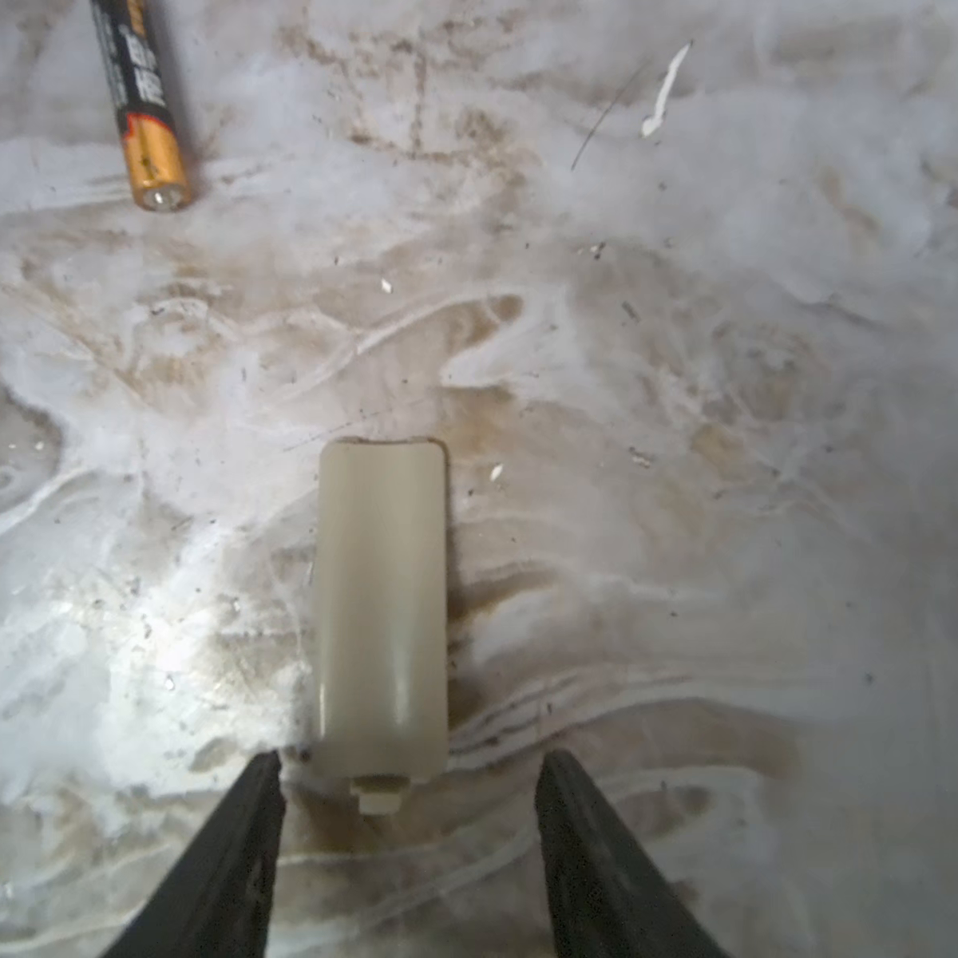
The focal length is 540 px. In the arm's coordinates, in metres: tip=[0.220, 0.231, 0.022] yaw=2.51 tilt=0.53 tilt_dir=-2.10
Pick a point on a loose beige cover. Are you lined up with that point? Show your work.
Loose beige cover: pixel (378, 598)
Going straight down, the gripper lands at: (407, 768)
Offset right in the image ~ -0.006 m
Offset up in the image ~ 0.028 m
Image right, in the arm's axes = (cos(yaw), sin(yaw)) = (cos(2.51), sin(2.51)) = (-0.807, 0.590)
Image up, in the arm's axes = (-sin(yaw), cos(yaw)) = (-0.590, -0.807)
Move = offset right * image right + offset up * image up = -0.006 * (-0.807, 0.590) + 0.028 * (-0.590, -0.807) = (-0.012, -0.026) m
New position = tip + move = (0.220, 0.231) + (-0.012, -0.026) = (0.208, 0.205) m
Distance to move = sqrt((-0.012)**2 + (-0.026)**2) = 0.029 m
Lined up (within 0.02 m)? 0.029 >= 0.02, so no
